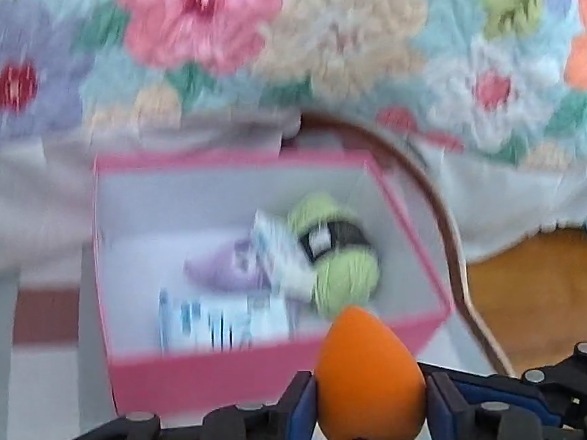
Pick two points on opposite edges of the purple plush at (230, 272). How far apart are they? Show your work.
Real size ≈ 6.0 cm
Endpoints: (201, 286), (257, 261)
Size in pixels = √((257 − 201)² + (286 − 261)²) = 61 px
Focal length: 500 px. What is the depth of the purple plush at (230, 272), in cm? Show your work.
Depth = focal length × real size / size in pixels = 500 × 6.0 / 61 = 49.2 cm
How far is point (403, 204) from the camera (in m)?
0.597
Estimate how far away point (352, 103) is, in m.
0.505
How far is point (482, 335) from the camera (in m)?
0.579
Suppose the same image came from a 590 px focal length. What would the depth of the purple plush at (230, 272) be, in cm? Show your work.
Depth = focal length × real size / size in pixels = 590 × 6.0 / 61 = 58.0 cm
